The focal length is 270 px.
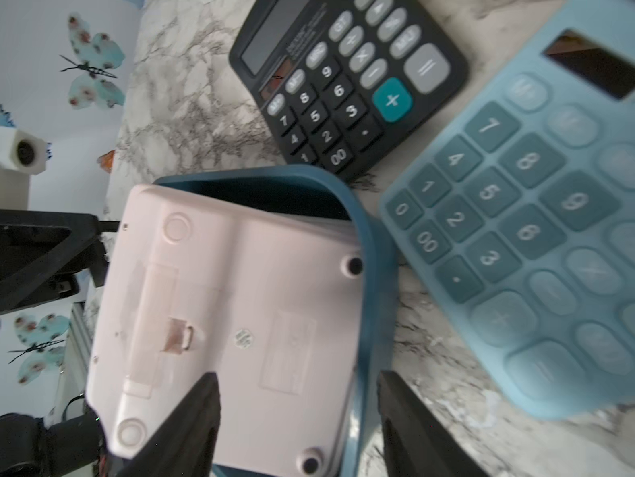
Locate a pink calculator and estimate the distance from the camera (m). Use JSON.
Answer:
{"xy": [222, 297], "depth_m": 0.120}

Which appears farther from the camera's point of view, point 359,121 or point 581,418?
point 359,121

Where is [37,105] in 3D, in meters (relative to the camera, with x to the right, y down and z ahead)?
(-0.503, -0.223, 0.434)

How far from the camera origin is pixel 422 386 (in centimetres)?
15.7

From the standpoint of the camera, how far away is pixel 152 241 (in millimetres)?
113

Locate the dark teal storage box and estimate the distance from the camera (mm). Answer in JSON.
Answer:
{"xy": [375, 289], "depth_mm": 106}

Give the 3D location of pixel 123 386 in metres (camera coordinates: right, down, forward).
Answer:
(-0.087, 0.062, 0.113)

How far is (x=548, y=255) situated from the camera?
11.7cm

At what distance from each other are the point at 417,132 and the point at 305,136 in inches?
2.88

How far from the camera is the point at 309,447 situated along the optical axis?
4.95 inches

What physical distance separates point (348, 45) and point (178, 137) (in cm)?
26.8

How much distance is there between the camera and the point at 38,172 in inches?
7.92

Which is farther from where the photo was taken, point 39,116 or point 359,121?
point 39,116

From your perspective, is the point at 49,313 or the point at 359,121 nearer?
the point at 359,121

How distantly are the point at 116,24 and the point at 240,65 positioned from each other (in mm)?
498

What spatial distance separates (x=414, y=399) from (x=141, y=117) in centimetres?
52.3

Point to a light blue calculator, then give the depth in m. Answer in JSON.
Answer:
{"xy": [552, 205], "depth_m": 0.116}

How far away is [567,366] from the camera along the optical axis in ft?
0.370

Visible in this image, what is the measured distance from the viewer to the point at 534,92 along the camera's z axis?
120 millimetres

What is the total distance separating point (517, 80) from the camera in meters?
0.123
